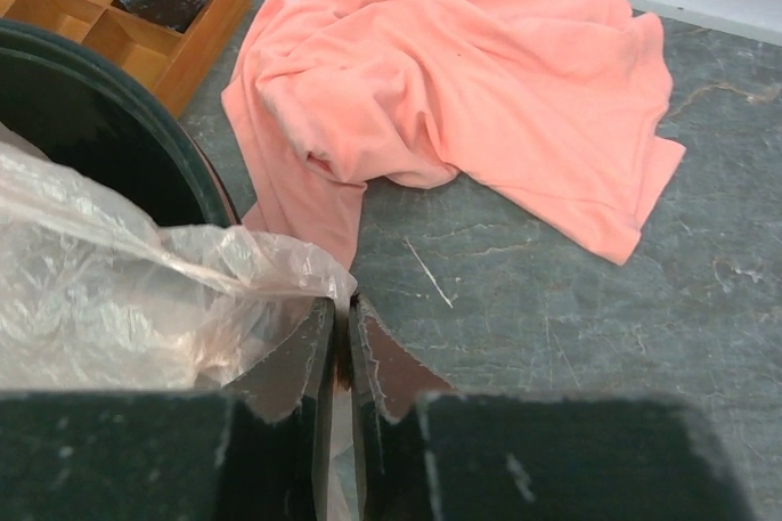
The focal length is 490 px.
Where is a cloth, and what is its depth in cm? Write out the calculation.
Location: (417, 76)
Edges: (229, 120), (658, 120)
Apparent span = 658 - 229 = 429 px
Real span ~ 37.5 cm
Depth = focal length * real span / apparent span = 490 * 37.5 / 429 = 42.8 cm
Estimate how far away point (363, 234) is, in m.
0.42
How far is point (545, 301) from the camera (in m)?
0.39
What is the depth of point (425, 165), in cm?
39.3
